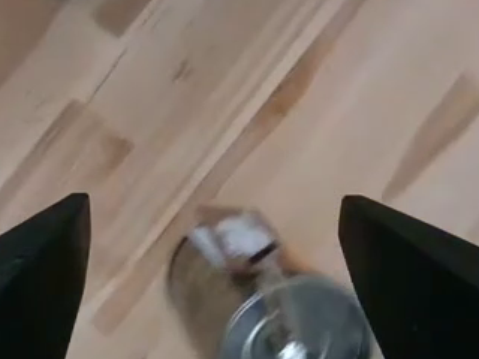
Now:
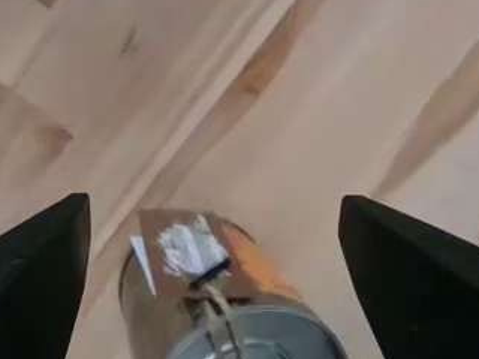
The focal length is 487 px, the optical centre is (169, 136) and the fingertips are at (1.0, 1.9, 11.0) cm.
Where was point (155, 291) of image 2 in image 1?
[225, 266]
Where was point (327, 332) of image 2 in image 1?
[352, 305]
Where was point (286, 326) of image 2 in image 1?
[321, 298]
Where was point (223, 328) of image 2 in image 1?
[274, 297]
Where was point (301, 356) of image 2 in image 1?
[333, 324]
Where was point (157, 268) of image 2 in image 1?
[223, 249]
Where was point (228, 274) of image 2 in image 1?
[277, 253]
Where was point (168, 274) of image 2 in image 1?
[231, 254]
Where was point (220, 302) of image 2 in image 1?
[276, 273]
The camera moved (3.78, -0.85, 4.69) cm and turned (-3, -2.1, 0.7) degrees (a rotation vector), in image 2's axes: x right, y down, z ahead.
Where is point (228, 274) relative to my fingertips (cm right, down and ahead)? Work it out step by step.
Match in image 1: (277, 253)
Lens distortion: small
Corrected for the turn = (277, 253) rotated by (3, 2.1, -0.7) degrees = (296, 226)
Disparity in x = 296 − 228 = 68 px
Pixels from centre = 296 − 169 = 127 px
Depth = (focal length × move right − pixels from centre × move ahead) ÷ disparity = (487 × 3.78 − 127 × 4.69) ÷ 68 = (1840.86 − 595.63) ÷ 68 = 1245.23 ÷ 68 = 18.3 cm
Right of the camera = (x − centre x) × depth ÷ focal length = (228 − 169) × 18.3 ÷ 487 = 2.2 cm
Down from the camera = (y − centre y) × depth ÷ focal length = (274 − 136) × 18.3 ÷ 487 = 5.2 cm
From the fingertips = (right, down, depth) − fingertips = (2.2, 5.2, 18.3) − (1.0, 1.9, 11.0) = (1.2, 3.3, 7.3) cm
If I closed now, would that point be between the fingertips? no
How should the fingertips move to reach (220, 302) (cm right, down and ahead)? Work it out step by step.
Match in image 1: (276, 273)
Lens distortion: small
Corrected for the turn = (276, 273) rotated by (3, 2.1, -0.7) degrees = (295, 246)
Disparity in x = 295 − 220 = 75 px
Pixels from centre = 295 − 169 = 126 px
Depth = (focal length × move right − pixels from centre × move ahead) ÷ disparity = (487 × 3.78 − 126 × 4.69) ÷ 75 = (1840.86 − 590.94) ÷ 75 = 1249.92 ÷ 75 = 16.7 cm
Right of the camera = (x − centre x) × depth ÷ focal length = (220 − 169) × 16.7 ÷ 487 = 1.7 cm
Down from the camera = (y − centre y) × depth ÷ focal length = (302 − 136) × 16.7 ÷ 487 = 5.7 cm
From the fingertips = (right, down, depth) − fingertips = (1.7, 5.7, 16.7) − (1.0, 1.9, 11.0) = (0.7, 3.8, 5.7) cm
If I closed now, would that point be between the fingertips? no
